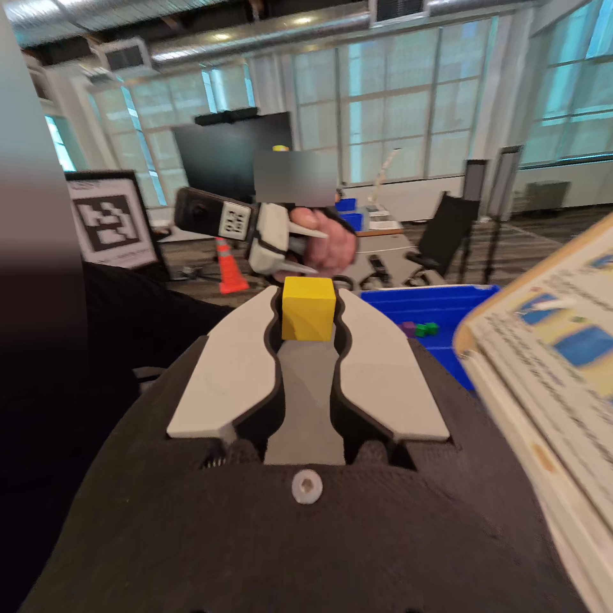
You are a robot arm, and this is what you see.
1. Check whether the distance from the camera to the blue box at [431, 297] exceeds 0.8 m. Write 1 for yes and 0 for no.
0
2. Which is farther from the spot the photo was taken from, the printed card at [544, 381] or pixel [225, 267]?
pixel [225, 267]
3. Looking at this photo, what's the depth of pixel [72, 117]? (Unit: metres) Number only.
4.26
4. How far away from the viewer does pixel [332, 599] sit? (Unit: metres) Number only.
0.04
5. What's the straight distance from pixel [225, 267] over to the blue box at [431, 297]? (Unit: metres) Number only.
2.66
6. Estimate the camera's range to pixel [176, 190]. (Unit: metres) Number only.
4.88
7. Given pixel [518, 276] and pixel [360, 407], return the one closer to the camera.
pixel [360, 407]
